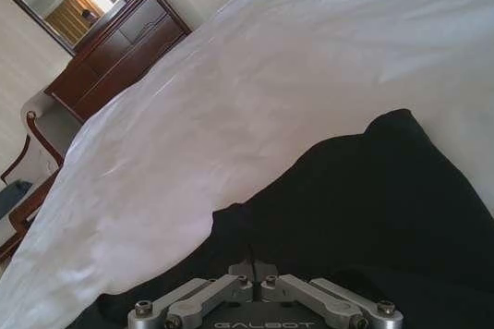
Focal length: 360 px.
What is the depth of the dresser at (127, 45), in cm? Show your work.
Actual span ≈ 113.6 cm
Edges: (60, 103), (171, 8)
Apparent span = sqrt((171 - 60)^2 + (103 - 8)^2) = 146 px
Depth = focal length * actual span / apparent span = 360 * 113.6 / 146 = 280.1 cm
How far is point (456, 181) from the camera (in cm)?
19.9
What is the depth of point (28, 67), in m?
3.09
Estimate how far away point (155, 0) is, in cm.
258.3
